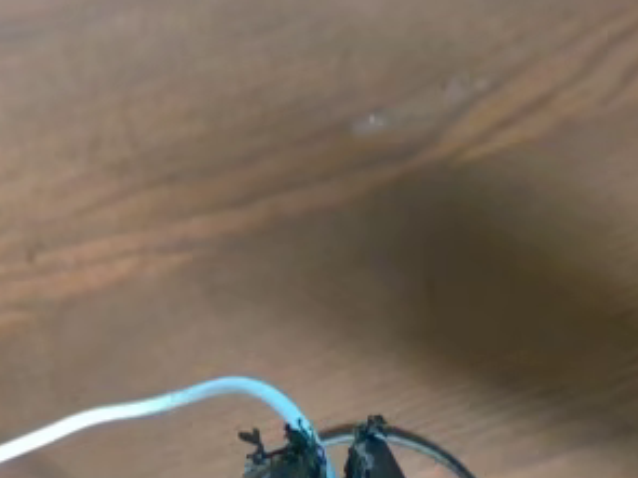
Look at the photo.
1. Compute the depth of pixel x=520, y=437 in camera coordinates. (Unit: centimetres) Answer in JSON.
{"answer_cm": 32.9}
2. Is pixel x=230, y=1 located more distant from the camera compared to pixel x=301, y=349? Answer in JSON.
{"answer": true}
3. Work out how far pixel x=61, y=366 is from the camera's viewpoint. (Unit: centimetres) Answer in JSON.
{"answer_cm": 36.8}
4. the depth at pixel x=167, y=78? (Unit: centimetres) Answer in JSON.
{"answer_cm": 44.0}
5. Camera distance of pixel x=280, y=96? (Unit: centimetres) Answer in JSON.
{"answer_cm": 42.5}
